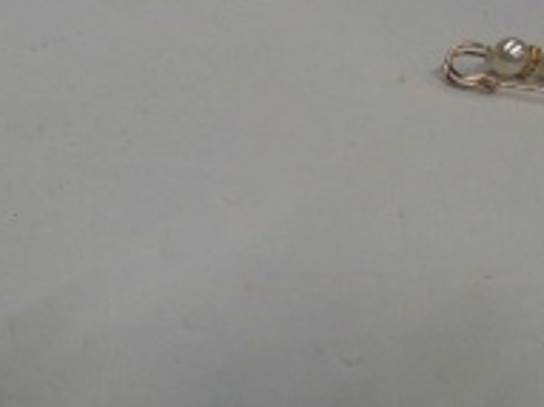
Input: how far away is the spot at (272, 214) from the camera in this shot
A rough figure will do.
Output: 16 cm
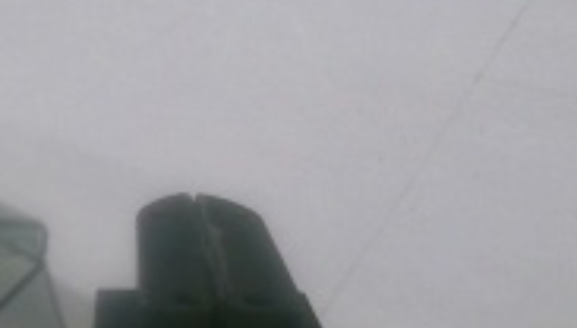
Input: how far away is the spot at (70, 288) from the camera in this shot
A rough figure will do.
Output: 18 cm
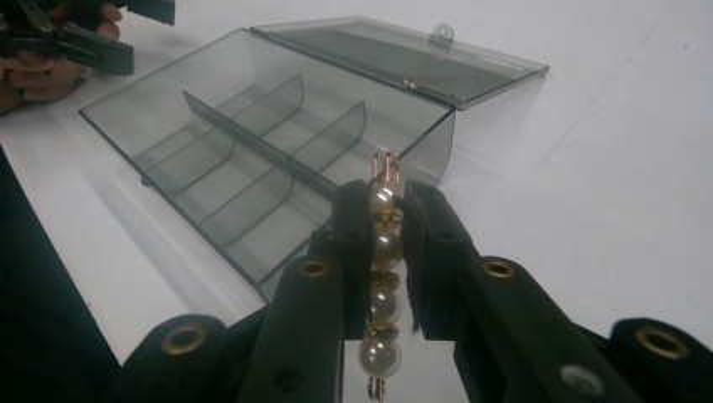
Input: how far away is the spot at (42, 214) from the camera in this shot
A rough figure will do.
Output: 23 cm
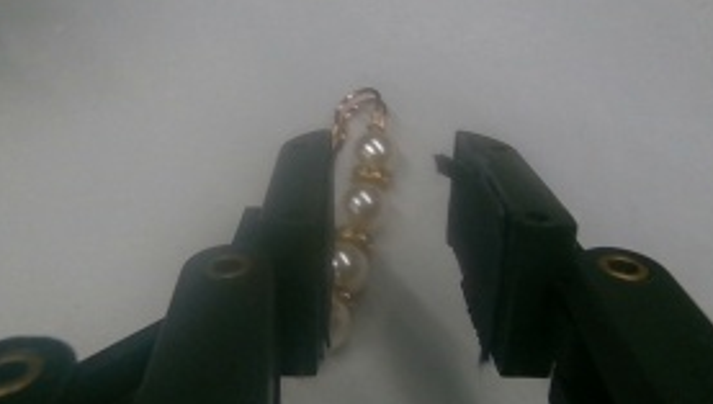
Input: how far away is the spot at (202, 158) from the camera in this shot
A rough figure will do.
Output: 15 cm
